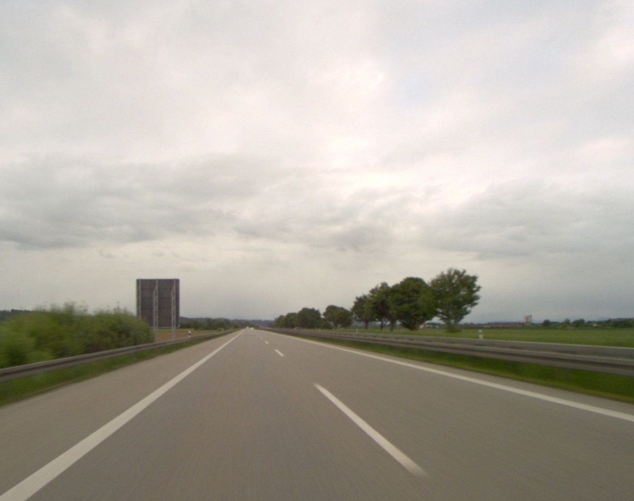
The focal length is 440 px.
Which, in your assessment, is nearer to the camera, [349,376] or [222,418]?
[222,418]

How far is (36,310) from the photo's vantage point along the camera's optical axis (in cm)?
2080

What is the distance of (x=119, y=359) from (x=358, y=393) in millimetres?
12353

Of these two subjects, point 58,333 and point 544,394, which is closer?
point 544,394

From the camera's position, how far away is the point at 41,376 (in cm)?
1051

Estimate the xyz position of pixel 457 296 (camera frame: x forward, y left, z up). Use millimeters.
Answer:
(65343, -18958, -6767)

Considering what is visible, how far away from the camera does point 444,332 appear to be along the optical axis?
184 ft

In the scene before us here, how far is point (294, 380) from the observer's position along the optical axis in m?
12.7

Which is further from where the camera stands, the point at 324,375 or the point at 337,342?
the point at 337,342

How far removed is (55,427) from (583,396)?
10.0 metres

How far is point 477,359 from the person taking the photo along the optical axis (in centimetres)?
1546

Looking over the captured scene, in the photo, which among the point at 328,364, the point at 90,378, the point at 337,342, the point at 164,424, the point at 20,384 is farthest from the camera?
the point at 337,342

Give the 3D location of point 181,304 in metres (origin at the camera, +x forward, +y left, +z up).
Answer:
(43.65, 14.01, -5.34)

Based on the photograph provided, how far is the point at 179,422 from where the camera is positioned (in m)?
7.18

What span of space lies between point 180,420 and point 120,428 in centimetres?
104

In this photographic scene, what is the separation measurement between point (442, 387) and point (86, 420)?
8279 millimetres

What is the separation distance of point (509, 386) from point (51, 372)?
1200 centimetres

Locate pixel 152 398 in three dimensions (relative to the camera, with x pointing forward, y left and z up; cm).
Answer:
(975, 395, -347)

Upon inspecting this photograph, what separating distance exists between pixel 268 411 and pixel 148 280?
39.3 metres

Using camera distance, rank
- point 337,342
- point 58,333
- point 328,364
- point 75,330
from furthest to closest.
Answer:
point 337,342, point 75,330, point 58,333, point 328,364

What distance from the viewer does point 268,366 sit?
1691 centimetres

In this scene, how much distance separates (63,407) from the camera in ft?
28.2

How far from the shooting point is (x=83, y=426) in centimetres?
678
